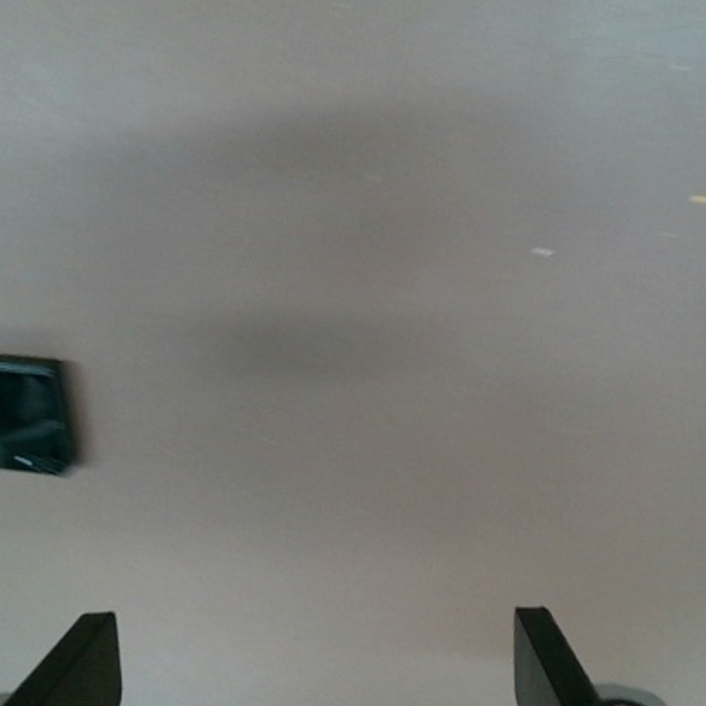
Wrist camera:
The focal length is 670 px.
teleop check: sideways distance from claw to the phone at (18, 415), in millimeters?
Best guess: 219 mm to the left.
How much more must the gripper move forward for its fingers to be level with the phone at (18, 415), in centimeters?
Estimated 29 cm.
